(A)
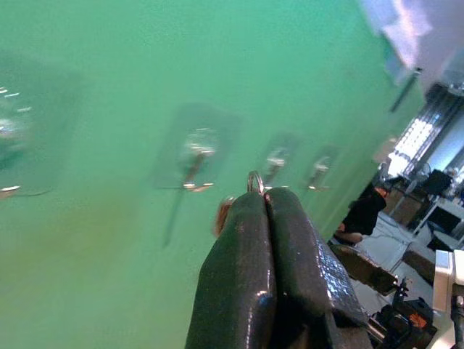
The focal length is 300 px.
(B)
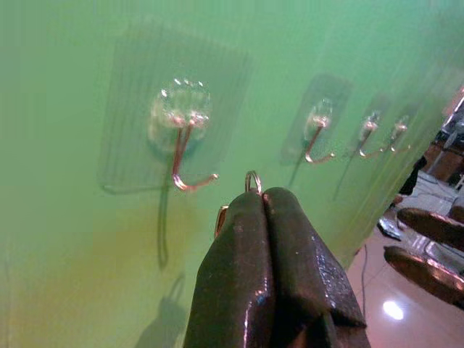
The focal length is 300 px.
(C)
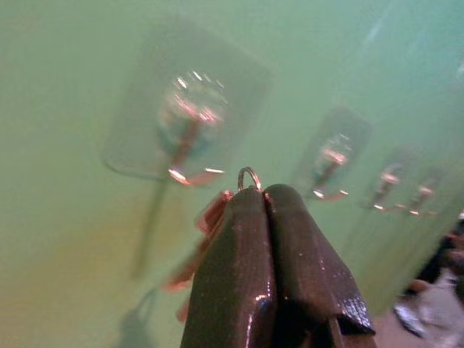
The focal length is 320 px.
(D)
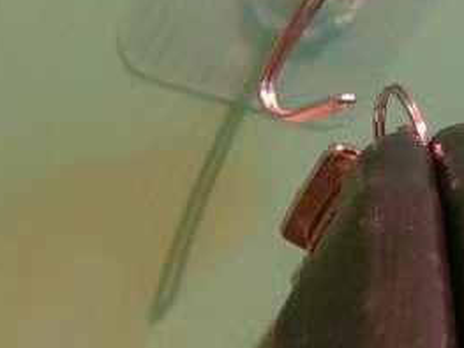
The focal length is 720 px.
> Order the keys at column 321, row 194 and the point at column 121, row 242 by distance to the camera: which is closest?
the keys at column 321, row 194
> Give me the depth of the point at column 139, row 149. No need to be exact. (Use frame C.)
12 cm
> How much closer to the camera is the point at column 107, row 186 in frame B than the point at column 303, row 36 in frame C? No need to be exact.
3 cm
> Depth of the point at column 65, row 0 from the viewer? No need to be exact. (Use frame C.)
9 cm
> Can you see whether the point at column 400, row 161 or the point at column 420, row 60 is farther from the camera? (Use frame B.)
the point at column 400, row 161
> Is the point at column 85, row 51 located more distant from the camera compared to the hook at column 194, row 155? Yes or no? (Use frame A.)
no
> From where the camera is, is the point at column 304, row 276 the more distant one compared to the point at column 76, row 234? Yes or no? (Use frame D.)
no
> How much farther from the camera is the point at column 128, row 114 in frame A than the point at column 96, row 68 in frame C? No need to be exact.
5 cm
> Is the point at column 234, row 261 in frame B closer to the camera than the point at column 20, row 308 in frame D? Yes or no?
yes
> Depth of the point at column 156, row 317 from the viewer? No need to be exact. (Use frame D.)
17 cm
